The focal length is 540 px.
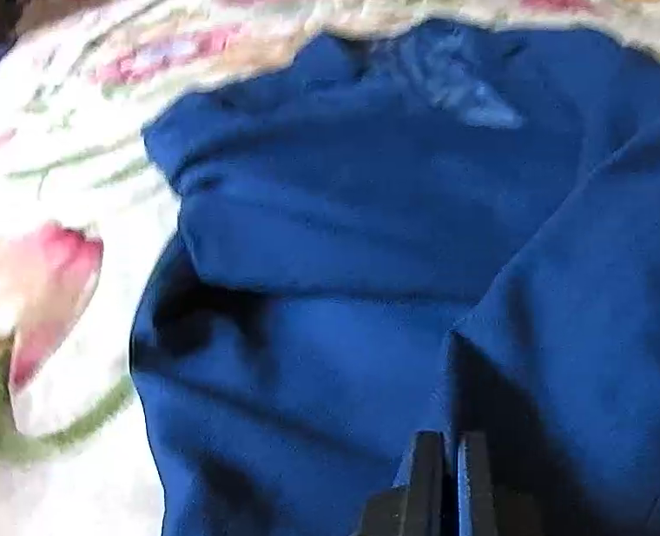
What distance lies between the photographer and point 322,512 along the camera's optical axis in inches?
5.57

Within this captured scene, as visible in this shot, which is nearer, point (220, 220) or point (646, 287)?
point (646, 287)

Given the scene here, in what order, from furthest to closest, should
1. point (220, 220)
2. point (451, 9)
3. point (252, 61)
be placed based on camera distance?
point (451, 9) → point (252, 61) → point (220, 220)

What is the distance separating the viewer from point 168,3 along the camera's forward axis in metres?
0.880

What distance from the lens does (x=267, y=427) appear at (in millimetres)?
170

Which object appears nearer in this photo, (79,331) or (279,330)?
(279,330)

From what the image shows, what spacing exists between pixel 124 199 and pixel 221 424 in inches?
8.01

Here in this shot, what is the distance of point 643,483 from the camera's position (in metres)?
0.116

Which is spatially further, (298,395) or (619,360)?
(298,395)

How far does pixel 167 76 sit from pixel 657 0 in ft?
2.235

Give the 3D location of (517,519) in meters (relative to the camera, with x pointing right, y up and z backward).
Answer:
(0.030, -0.043, -0.080)

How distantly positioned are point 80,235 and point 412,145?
202 millimetres

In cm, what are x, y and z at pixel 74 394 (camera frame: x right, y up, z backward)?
(-11.3, -5.0, -21.0)

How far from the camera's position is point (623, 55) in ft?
1.243

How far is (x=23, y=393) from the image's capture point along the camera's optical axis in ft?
0.699

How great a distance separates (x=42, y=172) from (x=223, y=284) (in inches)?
10.54

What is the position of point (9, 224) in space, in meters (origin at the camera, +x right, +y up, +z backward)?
(-0.231, 0.035, -0.332)

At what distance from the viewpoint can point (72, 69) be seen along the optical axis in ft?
2.090

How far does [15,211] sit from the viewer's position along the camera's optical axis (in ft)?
1.130

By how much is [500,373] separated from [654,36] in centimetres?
58.6

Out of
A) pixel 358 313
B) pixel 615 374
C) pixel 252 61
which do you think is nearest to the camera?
pixel 615 374

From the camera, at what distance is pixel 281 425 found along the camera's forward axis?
0.171 m

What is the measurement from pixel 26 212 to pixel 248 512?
0.299 m
